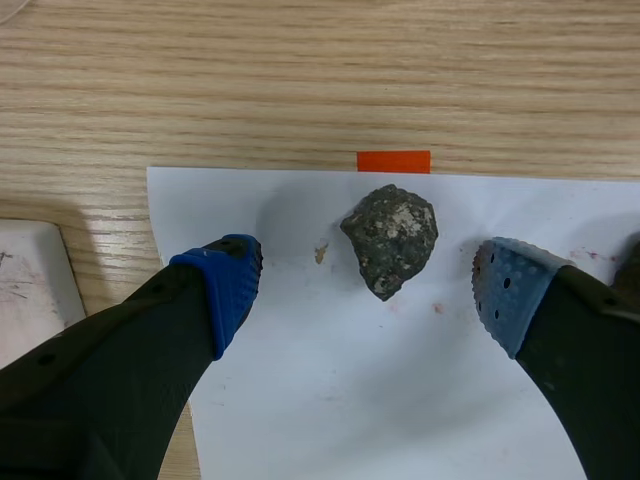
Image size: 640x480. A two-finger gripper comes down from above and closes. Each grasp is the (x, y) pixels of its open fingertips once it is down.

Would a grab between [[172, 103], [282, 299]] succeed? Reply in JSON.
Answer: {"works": false, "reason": "misses"}

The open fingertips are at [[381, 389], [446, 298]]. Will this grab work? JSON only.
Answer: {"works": false, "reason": "misses"}

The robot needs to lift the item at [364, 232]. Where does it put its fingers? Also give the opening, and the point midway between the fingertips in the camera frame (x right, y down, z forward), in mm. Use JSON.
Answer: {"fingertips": [[332, 138], [437, 316]], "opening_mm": 65, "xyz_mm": [19, -3, 116]}

